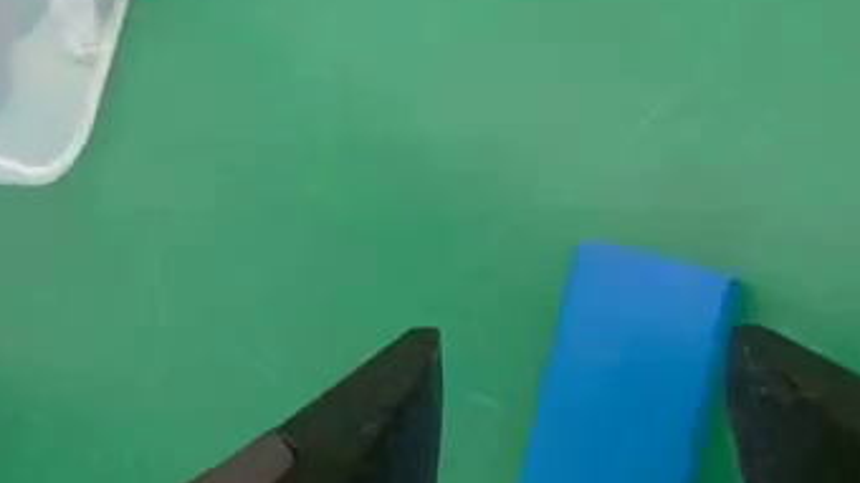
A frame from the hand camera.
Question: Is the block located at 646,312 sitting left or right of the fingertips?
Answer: right

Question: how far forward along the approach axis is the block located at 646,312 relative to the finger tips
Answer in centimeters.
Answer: 3.7

